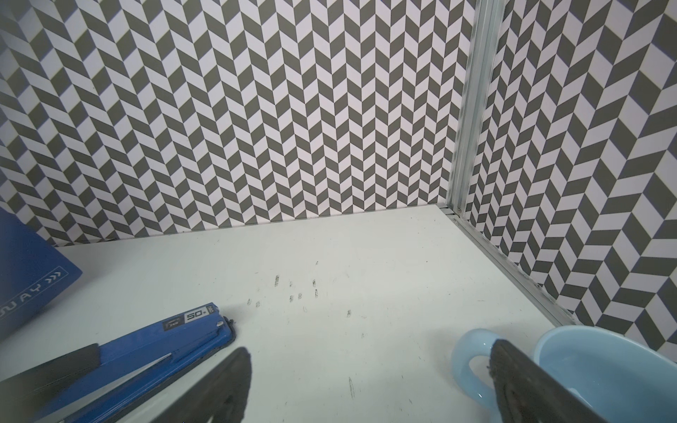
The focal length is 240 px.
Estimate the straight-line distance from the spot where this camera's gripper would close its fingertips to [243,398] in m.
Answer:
0.050

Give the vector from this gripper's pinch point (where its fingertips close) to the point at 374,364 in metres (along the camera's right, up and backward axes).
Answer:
(0.017, -0.081, -0.135)

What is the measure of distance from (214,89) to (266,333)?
36.8 centimetres

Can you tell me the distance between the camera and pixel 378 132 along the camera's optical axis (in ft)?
1.520

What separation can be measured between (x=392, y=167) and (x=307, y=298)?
312 mm

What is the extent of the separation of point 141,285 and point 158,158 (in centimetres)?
21.2

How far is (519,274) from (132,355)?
475mm

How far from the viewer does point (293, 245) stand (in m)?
0.401

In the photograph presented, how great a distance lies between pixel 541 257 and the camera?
351 millimetres

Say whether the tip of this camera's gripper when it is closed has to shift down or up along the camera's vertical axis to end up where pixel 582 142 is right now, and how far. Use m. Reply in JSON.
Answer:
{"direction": "up", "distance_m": 0.136}

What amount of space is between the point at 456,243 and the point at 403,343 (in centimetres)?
21.4

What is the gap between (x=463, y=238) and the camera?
417 millimetres

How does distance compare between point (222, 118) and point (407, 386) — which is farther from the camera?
point (222, 118)

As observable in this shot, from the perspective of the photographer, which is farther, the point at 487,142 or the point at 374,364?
the point at 487,142

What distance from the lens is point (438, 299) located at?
0.299m

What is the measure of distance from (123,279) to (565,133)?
627 mm

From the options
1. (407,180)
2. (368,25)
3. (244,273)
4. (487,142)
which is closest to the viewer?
(244,273)

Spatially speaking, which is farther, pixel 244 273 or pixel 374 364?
pixel 244 273

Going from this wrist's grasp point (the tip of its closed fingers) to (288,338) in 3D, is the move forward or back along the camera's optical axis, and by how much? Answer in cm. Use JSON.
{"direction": "forward", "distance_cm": 16.0}

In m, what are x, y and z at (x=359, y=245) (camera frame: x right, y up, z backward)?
(0.014, -0.043, -0.400)

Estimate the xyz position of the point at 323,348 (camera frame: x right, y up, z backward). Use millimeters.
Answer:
(-28, -125, -244)

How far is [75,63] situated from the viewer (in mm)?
343

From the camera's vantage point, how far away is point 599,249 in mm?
274

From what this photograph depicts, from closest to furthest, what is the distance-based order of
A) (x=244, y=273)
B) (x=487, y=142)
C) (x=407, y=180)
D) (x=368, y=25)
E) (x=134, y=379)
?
(x=134, y=379) < (x=244, y=273) < (x=368, y=25) < (x=487, y=142) < (x=407, y=180)

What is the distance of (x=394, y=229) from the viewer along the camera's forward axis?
17.24 inches

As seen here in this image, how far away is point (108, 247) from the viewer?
1.350ft

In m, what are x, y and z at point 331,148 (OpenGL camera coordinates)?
(-0.037, 0.127, -0.462)
